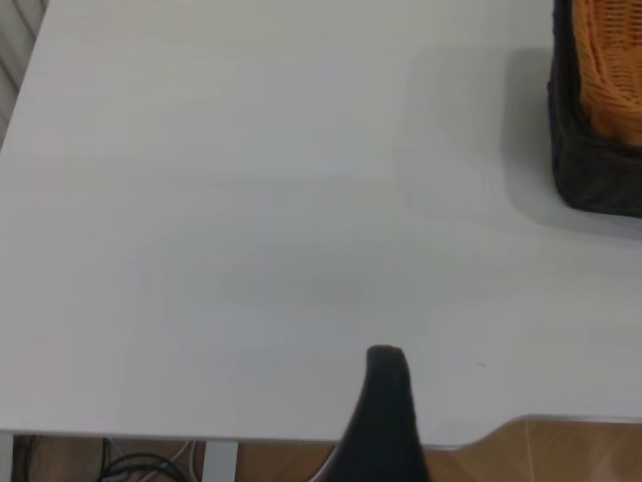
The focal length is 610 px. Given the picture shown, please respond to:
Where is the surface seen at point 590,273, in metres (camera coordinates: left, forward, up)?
(-0.217, 0.512, -0.021)

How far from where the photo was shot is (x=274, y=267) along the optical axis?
0.507 meters

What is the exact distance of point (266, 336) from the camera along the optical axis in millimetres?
480

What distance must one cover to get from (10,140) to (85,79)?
89mm

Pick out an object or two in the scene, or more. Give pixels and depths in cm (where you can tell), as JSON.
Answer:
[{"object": "black basket", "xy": [591, 172], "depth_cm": 48.0}, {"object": "brown basket", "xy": [612, 70]}, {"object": "wooden floor", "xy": [563, 452], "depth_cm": 103.7}]

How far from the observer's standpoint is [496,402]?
462 millimetres

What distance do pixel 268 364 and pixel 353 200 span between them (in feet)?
0.531

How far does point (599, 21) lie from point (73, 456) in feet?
3.478

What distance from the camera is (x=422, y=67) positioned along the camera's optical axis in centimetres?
60.4

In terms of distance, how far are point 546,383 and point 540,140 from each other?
22.8 centimetres

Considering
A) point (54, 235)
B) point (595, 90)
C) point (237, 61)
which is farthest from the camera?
point (237, 61)

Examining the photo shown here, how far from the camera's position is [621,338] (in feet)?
1.598

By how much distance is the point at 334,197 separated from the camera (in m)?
0.538

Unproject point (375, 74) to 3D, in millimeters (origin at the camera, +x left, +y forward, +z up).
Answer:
(-46, 599, 169)

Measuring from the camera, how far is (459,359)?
47.6 cm

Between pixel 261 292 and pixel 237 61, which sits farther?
pixel 237 61

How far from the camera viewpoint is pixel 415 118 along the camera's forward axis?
0.577 m

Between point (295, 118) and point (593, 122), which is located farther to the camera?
point (295, 118)
